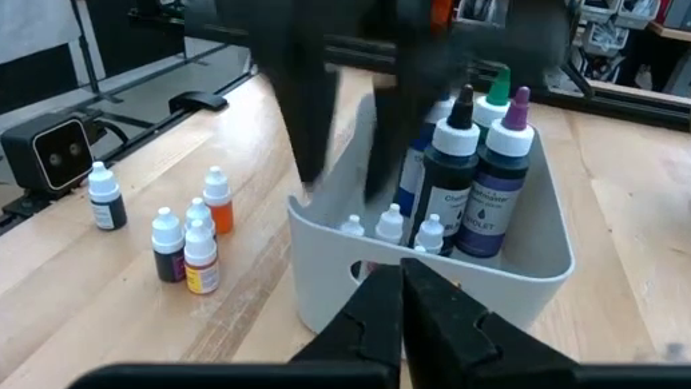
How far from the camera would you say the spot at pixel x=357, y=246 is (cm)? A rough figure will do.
19
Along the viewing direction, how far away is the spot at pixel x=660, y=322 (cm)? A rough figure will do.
27
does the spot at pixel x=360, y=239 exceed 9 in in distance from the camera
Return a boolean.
false
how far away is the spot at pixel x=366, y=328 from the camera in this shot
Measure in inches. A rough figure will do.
3
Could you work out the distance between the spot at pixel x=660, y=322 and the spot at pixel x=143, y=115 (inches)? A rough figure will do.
96
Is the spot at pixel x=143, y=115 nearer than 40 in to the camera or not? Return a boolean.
false
